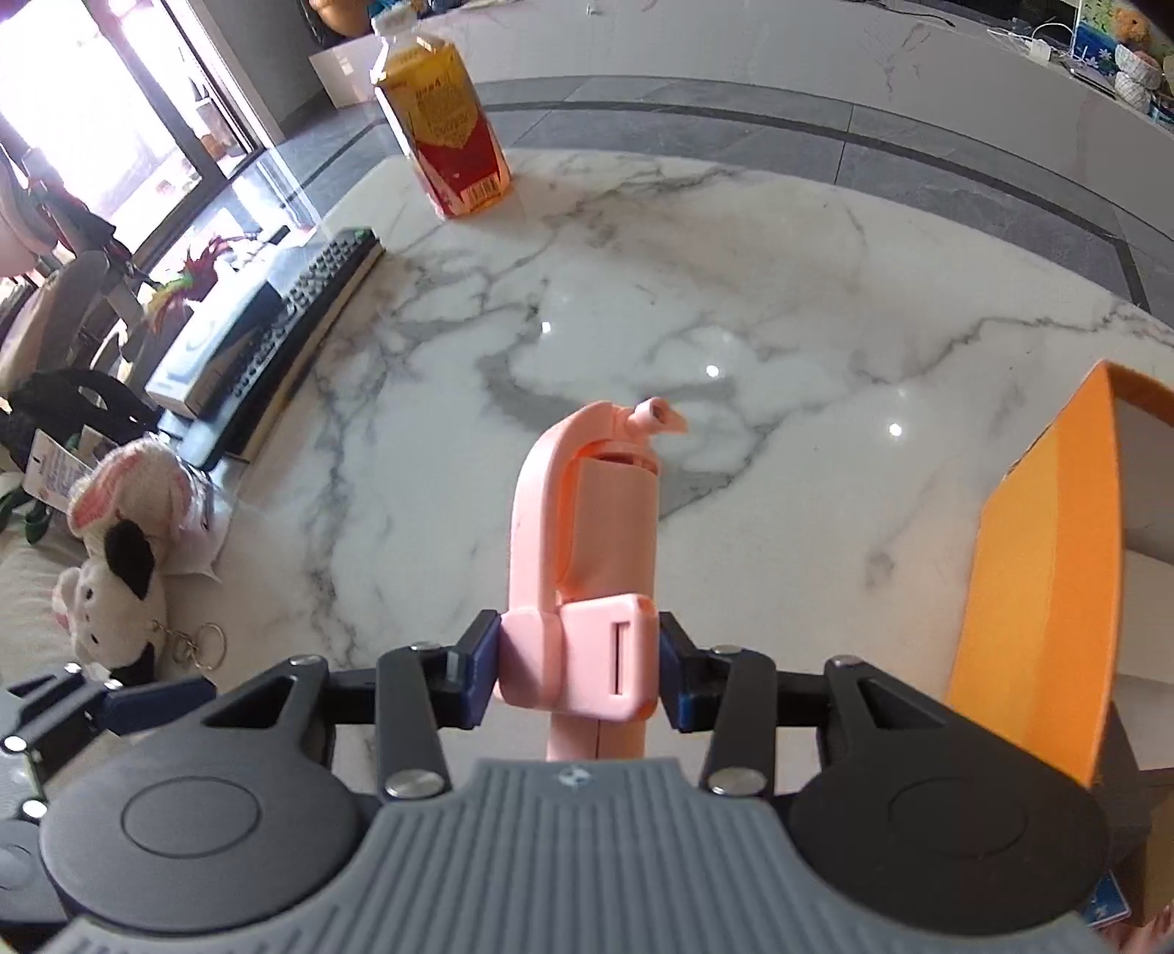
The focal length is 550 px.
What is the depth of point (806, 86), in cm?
106.7
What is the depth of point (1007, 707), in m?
0.12
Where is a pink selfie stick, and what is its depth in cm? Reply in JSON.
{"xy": [580, 624], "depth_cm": 11.5}
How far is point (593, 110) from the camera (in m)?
1.21
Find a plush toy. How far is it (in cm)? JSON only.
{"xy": [128, 511], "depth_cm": 25.8}
